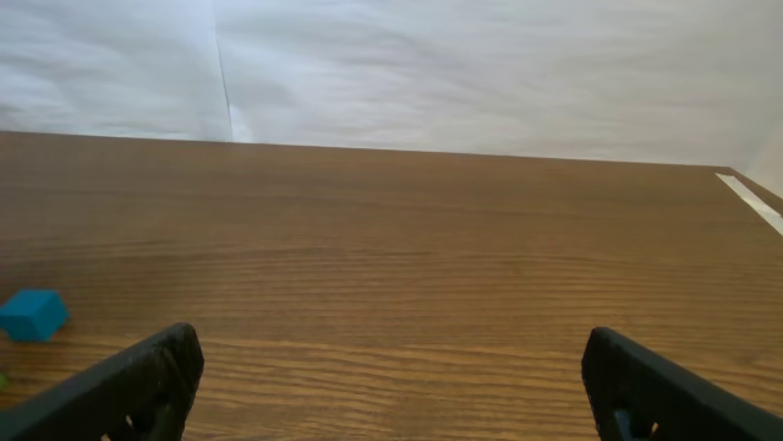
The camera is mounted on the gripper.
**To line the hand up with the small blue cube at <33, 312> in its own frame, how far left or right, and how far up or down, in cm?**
Left: 26.2 cm and down: 12.0 cm

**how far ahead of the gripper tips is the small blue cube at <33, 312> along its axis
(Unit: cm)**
14.6 cm

